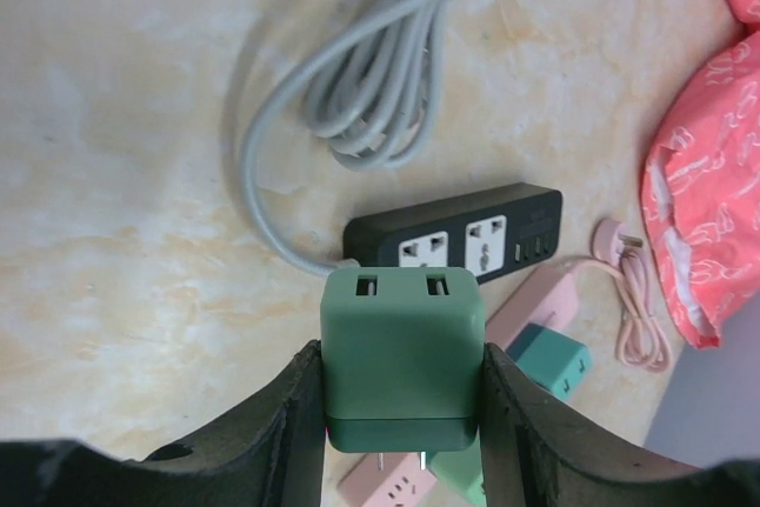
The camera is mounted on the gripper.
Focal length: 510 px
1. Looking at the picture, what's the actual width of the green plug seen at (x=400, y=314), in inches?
About 1.5 inches, judging by the image.
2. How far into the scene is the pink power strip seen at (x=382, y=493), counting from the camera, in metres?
Estimated at 0.314 metres.
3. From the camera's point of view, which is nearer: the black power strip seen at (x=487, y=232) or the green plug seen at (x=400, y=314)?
The closer one is the green plug.
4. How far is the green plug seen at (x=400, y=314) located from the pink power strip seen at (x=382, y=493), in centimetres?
Close to 22.9 centimetres.
